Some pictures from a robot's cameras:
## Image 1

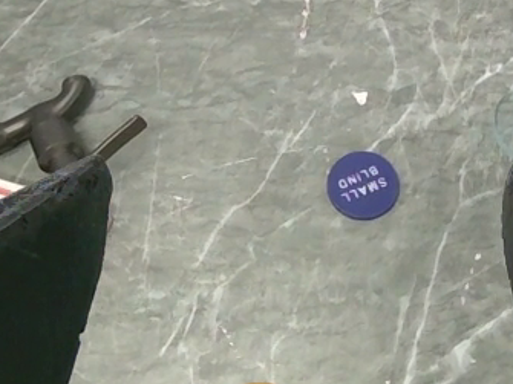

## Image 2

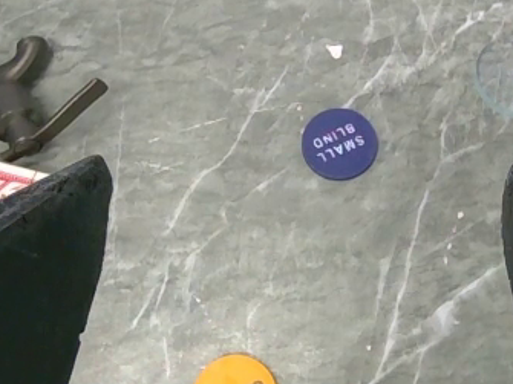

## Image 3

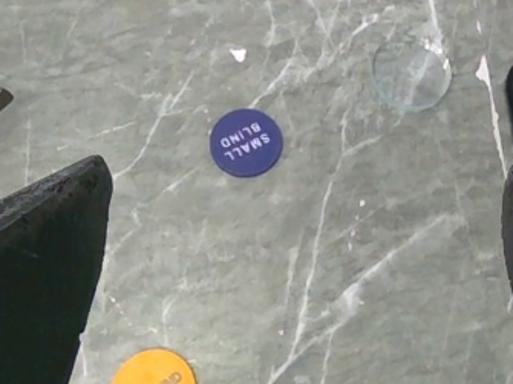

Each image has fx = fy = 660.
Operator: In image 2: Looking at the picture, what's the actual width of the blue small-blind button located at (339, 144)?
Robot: About 4.9 centimetres.
